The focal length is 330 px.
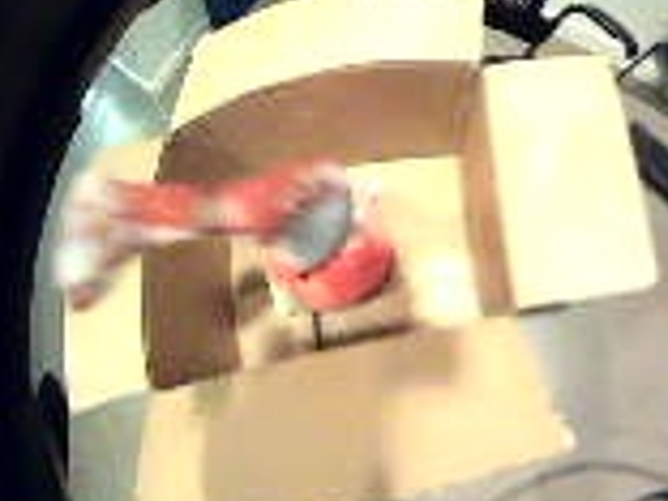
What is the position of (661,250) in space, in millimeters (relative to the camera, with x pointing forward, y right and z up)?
(285, 421, 26)

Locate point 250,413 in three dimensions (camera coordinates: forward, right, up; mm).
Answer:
(174, -52, -81)

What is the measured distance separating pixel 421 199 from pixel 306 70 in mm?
183

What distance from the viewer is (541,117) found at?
20.4cm

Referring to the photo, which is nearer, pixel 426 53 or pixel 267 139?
pixel 426 53

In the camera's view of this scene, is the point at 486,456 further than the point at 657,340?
No

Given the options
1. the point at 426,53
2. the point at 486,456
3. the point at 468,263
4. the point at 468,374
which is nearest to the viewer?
the point at 486,456

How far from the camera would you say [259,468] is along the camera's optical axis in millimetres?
137

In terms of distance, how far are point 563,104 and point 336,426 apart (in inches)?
10.34

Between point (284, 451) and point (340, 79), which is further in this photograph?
point (340, 79)

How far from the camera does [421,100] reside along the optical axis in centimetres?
28.2

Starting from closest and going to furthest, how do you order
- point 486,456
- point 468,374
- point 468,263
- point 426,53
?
point 486,456 → point 468,374 → point 426,53 → point 468,263

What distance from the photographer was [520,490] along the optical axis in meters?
0.261

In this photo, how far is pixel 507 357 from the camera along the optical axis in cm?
16.3

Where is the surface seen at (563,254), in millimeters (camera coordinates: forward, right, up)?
(184, 150, 3)

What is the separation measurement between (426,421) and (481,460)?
0.035 meters

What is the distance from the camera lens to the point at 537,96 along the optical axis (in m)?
0.208

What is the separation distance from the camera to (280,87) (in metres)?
0.263

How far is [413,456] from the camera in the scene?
12.3 cm

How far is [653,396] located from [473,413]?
33.8 cm

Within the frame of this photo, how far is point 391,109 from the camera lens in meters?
0.298

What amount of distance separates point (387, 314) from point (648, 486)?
0.405 meters

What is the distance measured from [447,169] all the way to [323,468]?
32.3 centimetres
